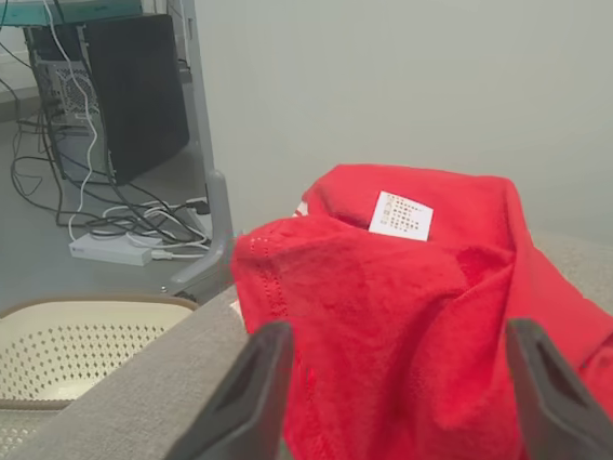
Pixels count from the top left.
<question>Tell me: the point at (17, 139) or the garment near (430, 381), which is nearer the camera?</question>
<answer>The garment near (430, 381) is nearer.</answer>
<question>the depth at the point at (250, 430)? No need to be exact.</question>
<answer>Maybe 8 centimetres.</answer>
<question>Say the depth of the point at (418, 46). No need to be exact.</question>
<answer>About 78 centimetres from the camera.</answer>
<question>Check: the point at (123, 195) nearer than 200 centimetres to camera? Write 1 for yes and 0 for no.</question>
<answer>1</answer>
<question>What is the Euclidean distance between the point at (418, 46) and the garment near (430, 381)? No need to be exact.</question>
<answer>Somewhere around 69 centimetres.</answer>
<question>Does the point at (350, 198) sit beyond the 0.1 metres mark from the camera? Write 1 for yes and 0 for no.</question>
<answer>1</answer>
